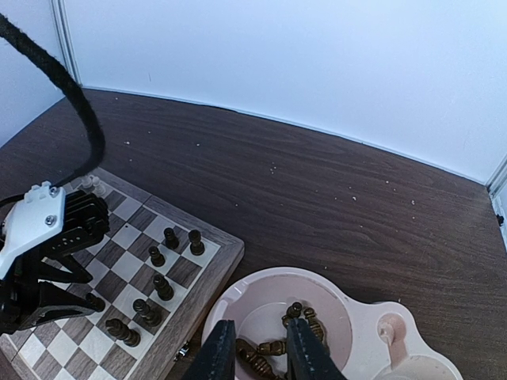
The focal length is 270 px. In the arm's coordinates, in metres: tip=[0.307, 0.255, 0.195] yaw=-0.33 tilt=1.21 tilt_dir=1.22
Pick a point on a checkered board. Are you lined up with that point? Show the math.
Checkered board: pixel (76, 348)
Where the gripper would land, going straight down: (254, 374)
Offset right in the picture ≈ -0.181 m
Offset up in the picture ≈ -0.001 m
Picture right, in the arm's axes = (cos(yaw), sin(yaw)) = (cos(-0.33), sin(-0.33)) = (0.946, -0.324)
Picture up, in the arm's axes = (-sin(yaw), cos(yaw)) = (0.324, 0.946)
Move = offset right * picture right + offset up * picture up = -0.181 * (0.946, -0.324) + (-0.001) * (0.324, 0.946) = (-0.172, 0.058) m
Goal = tip + move = (0.307, 0.255) + (-0.172, 0.058) = (0.135, 0.313) m
Distance to move = sqrt((-0.172)^2 + 0.058^2) = 0.182 m
Lined up (within 0.02 m)? 0.182 >= 0.02, so no
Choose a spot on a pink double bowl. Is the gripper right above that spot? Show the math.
Pink double bowl: pixel (375, 343)
Where the gripper would land, going straight down: (254, 374)
Offset right in the picture ≈ 0.112 m
Offset up in the picture ≈ 0.015 m
Picture right, in the arm's axes = (cos(yaw), sin(yaw)) = (cos(-0.33), sin(-0.33)) = (0.946, -0.324)
Picture up, in the arm's axes = (-sin(yaw), cos(yaw)) = (0.324, 0.946)
Move = offset right * picture right + offset up * picture up = 0.112 * (0.946, -0.324) + 0.015 * (0.324, 0.946) = (0.111, -0.022) m
Goal = tip + move = (0.307, 0.255) + (0.111, -0.022) = (0.418, 0.233) m
Distance to move = sqrt(0.111^2 + (-0.022)^2) = 0.113 m
Lined up (within 0.02 m)? 0.113 >= 0.02, so no
